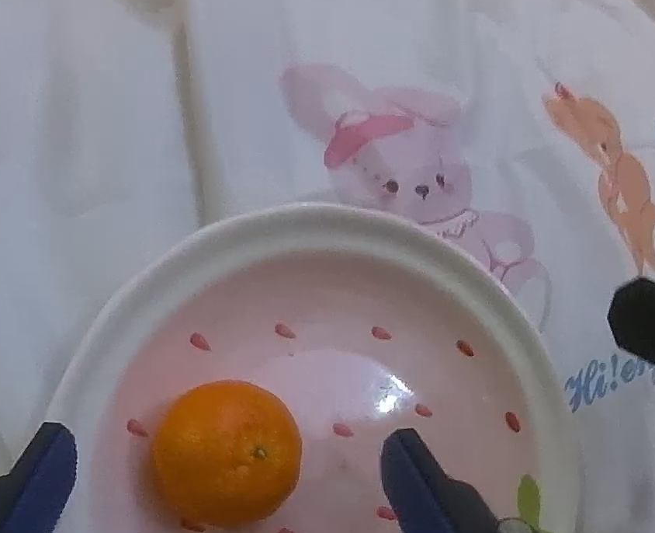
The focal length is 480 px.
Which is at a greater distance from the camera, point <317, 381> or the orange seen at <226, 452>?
point <317, 381>
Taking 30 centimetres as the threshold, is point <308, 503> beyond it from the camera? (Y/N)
N
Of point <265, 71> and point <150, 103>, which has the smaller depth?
point <150, 103>
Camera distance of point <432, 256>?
18.8 centimetres
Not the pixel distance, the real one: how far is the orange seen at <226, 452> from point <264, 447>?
1.1 centimetres
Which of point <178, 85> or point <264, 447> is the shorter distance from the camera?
point <264, 447>
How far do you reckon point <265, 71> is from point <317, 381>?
14.7 centimetres
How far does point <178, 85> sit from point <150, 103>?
1.5 centimetres
